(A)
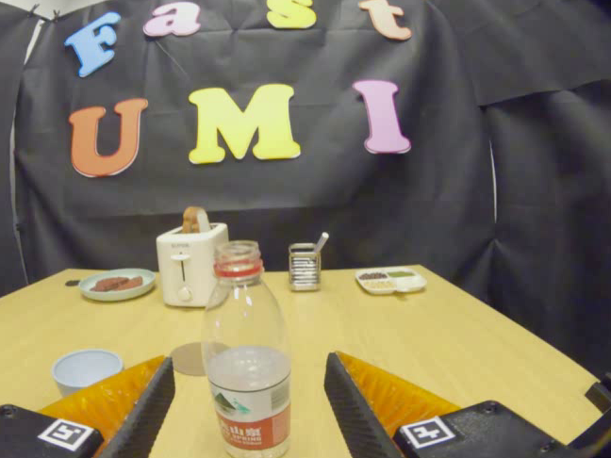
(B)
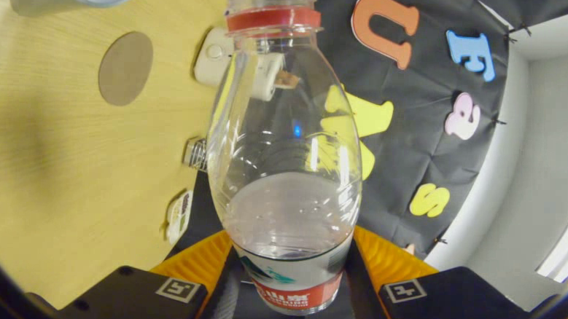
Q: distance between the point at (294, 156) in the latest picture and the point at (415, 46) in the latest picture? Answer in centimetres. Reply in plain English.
81.1 centimetres

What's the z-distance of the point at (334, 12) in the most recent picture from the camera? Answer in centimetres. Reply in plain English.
The point at (334, 12) in the most recent picture sits about 56.0 centimetres away.

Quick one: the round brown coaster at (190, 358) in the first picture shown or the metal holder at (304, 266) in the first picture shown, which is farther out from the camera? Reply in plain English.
The metal holder, it's more distant.

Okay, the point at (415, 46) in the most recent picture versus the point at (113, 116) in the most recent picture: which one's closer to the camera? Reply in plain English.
The point at (113, 116) in the most recent picture sits closer.

